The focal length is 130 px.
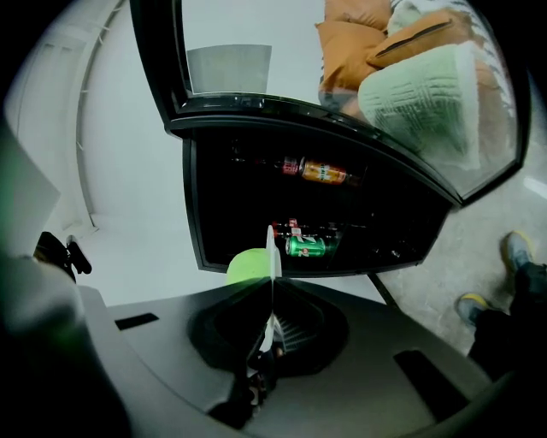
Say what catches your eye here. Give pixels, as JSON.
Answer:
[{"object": "cabbage", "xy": [248, 265]}, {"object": "plate", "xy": [272, 250]}]

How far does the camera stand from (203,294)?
60 millimetres
